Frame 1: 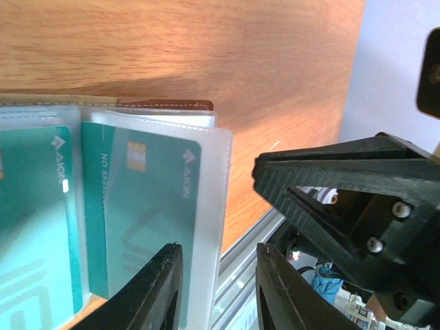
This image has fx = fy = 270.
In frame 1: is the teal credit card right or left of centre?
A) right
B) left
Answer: B) left
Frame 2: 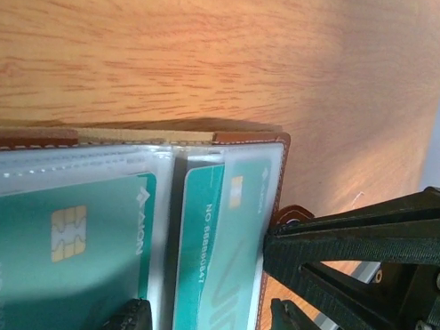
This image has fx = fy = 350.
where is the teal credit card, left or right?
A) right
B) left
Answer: B) left
